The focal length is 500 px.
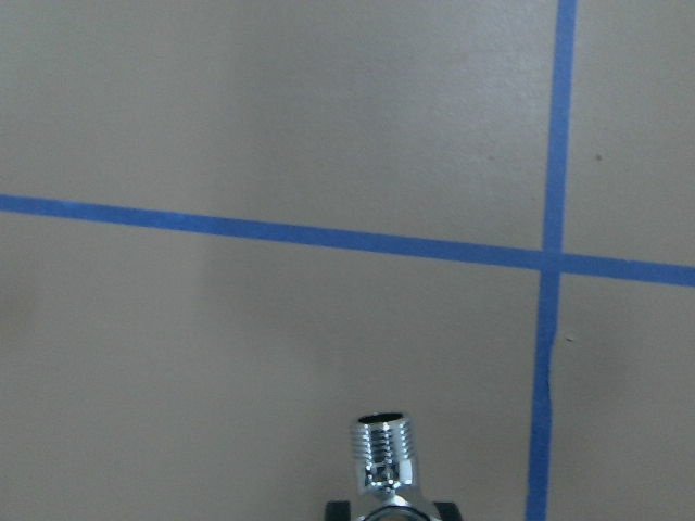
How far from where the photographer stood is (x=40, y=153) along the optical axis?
0.970 ft

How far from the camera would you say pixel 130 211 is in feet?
0.936

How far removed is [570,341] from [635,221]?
70mm

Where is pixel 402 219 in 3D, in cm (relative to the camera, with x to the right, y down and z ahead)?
(2.9, -2.1, 27.0)

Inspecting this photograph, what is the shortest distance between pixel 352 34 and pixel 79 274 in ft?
0.677

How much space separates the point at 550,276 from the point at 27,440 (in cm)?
29.5

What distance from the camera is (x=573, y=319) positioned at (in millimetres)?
254

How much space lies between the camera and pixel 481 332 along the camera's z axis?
0.846 feet

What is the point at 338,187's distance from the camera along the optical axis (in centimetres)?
27.5

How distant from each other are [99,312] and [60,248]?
0.148 feet

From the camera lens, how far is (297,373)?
265 millimetres

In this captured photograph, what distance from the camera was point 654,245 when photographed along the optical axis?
25.5cm

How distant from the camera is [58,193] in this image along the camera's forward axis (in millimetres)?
291

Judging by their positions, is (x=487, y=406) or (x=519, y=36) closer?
(x=487, y=406)

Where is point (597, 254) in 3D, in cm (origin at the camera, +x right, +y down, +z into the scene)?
(12.8, -0.2, 25.7)

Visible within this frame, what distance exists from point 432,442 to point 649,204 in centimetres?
16.5

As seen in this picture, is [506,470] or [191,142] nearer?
[506,470]

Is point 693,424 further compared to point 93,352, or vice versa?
point 93,352

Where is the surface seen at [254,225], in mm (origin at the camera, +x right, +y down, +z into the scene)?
(-52, -19, 277)

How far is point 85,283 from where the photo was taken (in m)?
0.283

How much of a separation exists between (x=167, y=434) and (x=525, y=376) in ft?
0.621
